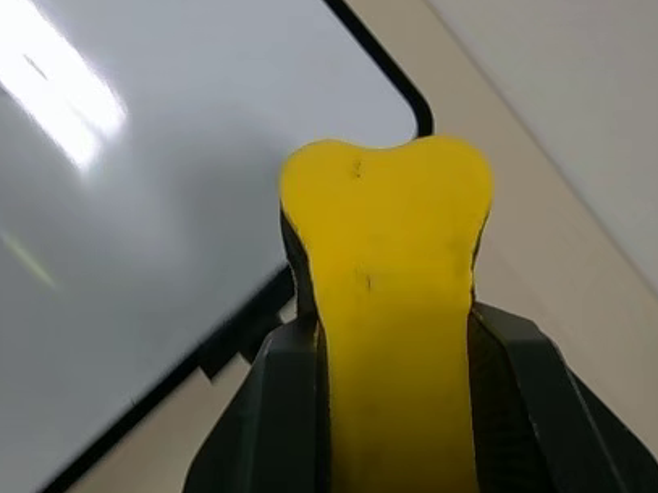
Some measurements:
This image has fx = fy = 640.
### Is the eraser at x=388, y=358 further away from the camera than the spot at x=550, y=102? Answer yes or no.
No.

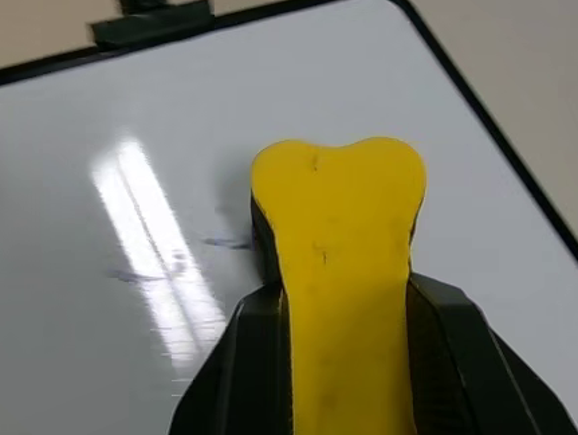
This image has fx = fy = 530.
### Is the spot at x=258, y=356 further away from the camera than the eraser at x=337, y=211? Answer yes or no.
No.

